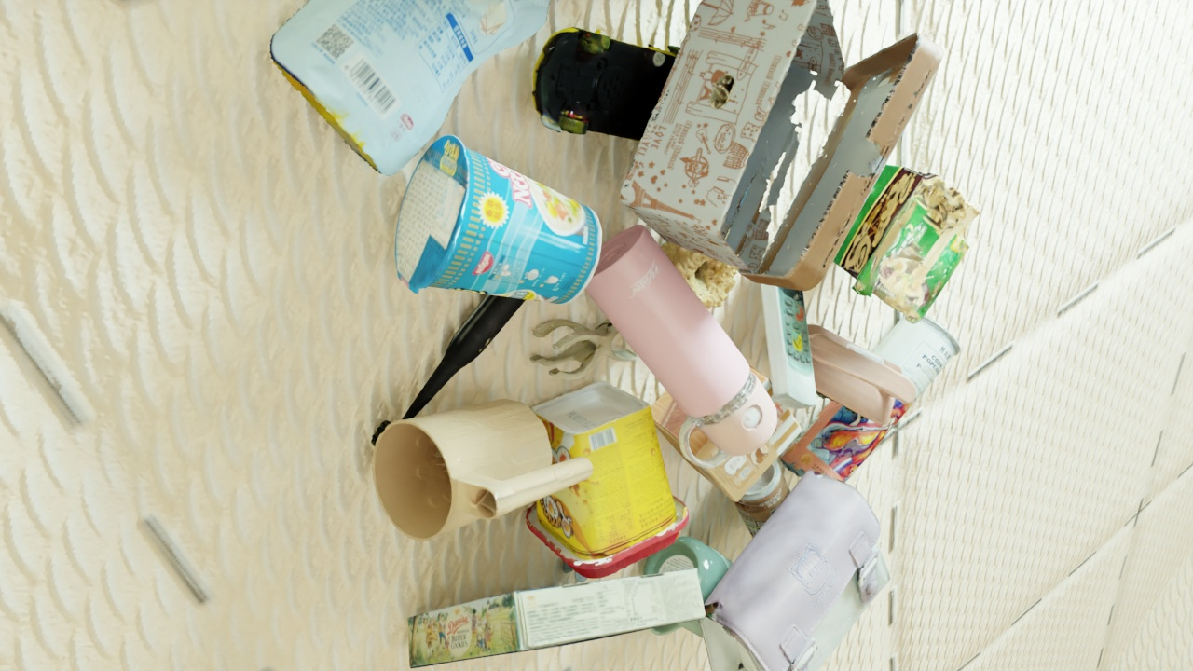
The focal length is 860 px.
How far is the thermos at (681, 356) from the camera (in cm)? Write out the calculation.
Edges: (604, 243), (760, 449)
Real size parallel to the image plane ≈ 20.2 cm
Size in the image = √((760 - 604)² + (449 - 243)²) = 258 px
Distance = focal length · real size / size in the image = 860 · 20.2 / 258 = 67.3 cm
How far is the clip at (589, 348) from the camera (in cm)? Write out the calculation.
Edges: (533, 354), (632, 361)
Real size parallel to the image plane ≈ 8.0 cm
Size in the image = √((632 - 533)² + (361 - 354)²) = 99 px
Distance = focal length · real size / size in the image = 860 · 8.0 / 99 = 69.5 cm
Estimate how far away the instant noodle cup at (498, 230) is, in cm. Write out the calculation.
Edges: (395, 232), (602, 232)
Real size parallel to the image plane ≈ 13.4 cm
Size in the image = 602 - 395 = 207 px
Distance = focal length · real size / size in the image = 860 · 13.4 / 207 = 55.7 cm
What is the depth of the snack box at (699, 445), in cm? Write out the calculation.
Edges: (663, 392), (757, 481)
Real size parallel to the image plane ≈ 11.9 cm
Size in the image = √((757 - 663)² + (481 - 392)²) = 129 px
Distance = focal length · real size / size in the image = 860 · 11.9 / 129 = 79.3 cm
